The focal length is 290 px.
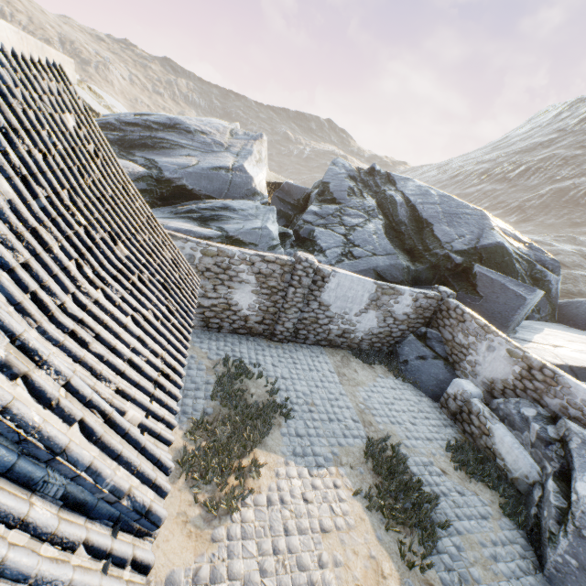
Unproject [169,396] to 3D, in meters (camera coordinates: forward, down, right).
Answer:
(3.21, 1.14, -1.35)

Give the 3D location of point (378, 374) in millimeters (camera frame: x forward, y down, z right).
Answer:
(10641, 2943, 3109)

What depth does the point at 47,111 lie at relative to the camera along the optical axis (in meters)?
3.50

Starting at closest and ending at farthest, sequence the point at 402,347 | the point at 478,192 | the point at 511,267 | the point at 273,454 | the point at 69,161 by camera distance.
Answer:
the point at 69,161, the point at 273,454, the point at 402,347, the point at 511,267, the point at 478,192

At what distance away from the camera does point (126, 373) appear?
2.78 meters

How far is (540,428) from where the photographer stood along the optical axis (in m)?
7.44

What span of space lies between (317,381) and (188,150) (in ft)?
53.0

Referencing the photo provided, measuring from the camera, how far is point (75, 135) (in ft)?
12.6

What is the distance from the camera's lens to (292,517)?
5.37m

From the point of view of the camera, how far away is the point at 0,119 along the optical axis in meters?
2.63

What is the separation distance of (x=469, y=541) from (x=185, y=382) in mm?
7106

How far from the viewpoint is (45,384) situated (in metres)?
1.73

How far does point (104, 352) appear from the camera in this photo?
8.70ft

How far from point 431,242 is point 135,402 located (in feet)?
48.1

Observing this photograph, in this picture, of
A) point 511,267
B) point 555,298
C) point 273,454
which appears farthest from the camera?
point 555,298

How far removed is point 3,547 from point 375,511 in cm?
638

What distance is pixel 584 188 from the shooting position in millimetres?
61094

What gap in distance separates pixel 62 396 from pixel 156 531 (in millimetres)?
1238

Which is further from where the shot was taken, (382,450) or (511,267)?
(511,267)

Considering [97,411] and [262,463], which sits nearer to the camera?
[97,411]

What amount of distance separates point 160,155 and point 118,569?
19737mm

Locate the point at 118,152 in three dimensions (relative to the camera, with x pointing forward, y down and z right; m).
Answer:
(17.56, -8.42, -10.46)
